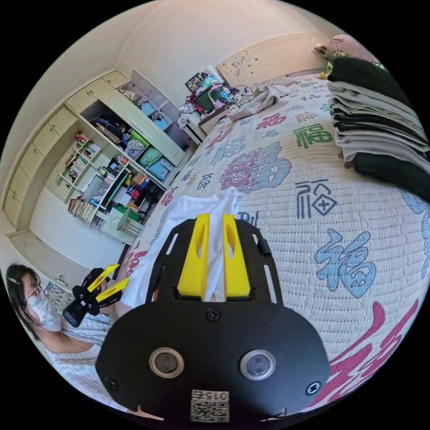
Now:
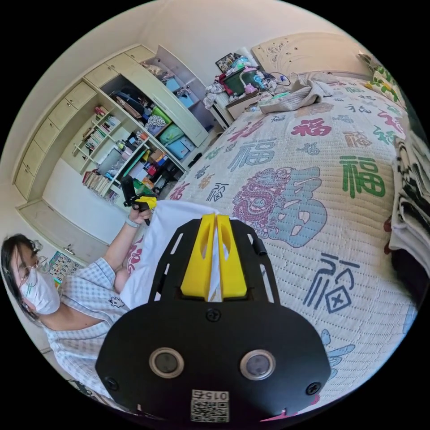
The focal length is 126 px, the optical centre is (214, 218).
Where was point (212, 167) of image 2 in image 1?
[196, 168]
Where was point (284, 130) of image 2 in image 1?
[250, 128]
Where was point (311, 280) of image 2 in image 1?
[295, 201]
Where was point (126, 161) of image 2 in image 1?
[110, 186]
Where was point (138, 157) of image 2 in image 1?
[120, 182]
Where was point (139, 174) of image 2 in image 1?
[123, 198]
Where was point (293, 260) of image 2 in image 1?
[276, 195]
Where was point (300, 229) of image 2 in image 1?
[274, 176]
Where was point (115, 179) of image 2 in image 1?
[100, 205]
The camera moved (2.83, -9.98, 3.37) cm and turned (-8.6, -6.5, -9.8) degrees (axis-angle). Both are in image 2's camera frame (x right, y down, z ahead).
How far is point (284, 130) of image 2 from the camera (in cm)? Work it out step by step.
Same point in image 1: (250, 128)
Lens distortion: too large to triangulate
Depth by eye ~ 29.4 cm
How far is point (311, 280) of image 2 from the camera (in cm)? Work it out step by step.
Same point in image 1: (295, 201)
Lens distortion: too large to triangulate
Depth by eye ~ 11.2 cm
